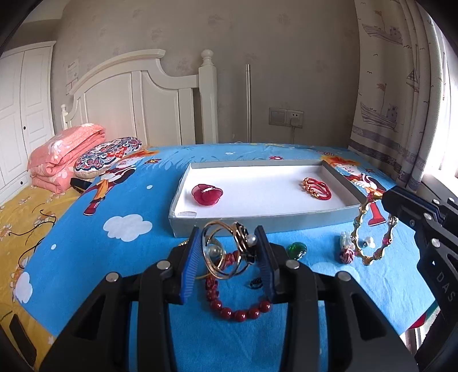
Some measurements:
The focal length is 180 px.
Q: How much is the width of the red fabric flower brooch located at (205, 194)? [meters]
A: 0.045
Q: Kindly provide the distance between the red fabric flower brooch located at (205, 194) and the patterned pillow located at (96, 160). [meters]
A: 0.635
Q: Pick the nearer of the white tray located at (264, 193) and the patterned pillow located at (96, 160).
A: white tray
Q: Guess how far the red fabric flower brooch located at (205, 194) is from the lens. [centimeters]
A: 26.2
